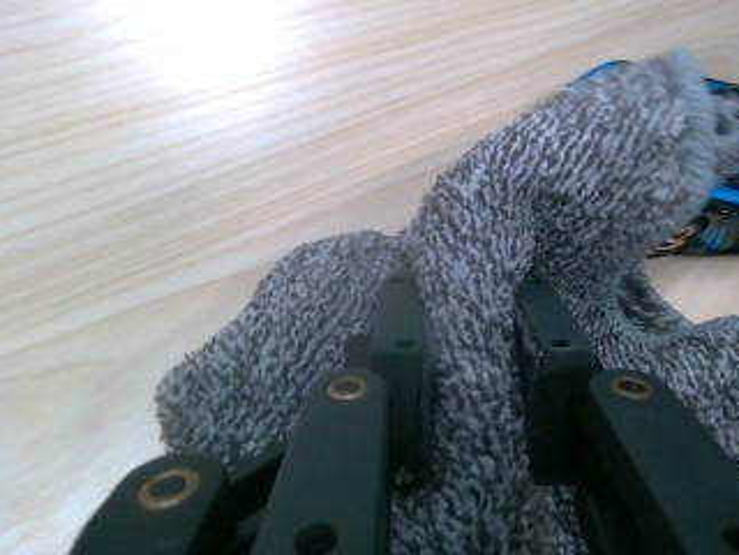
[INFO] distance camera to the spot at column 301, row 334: 3.4 in
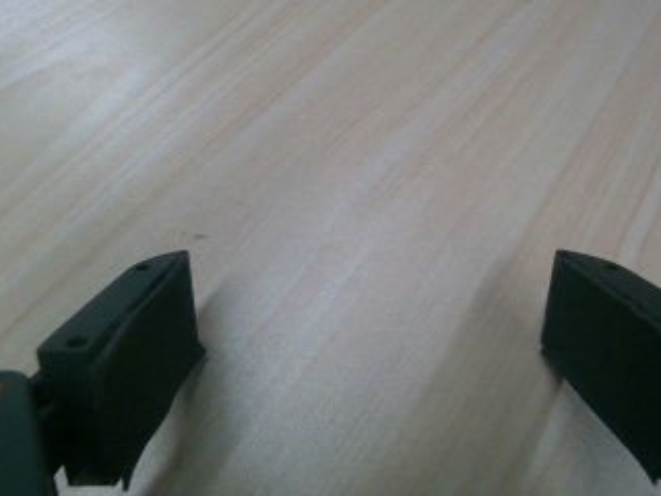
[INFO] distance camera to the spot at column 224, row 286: 4.3 in
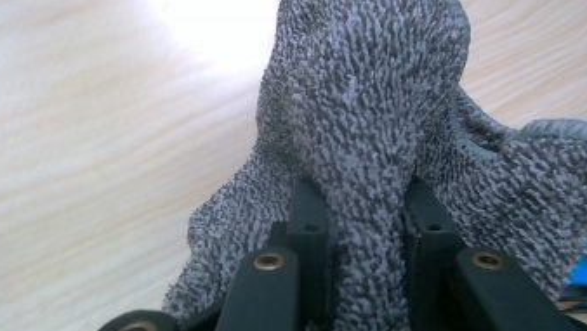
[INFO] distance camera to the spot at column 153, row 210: 6.7 in
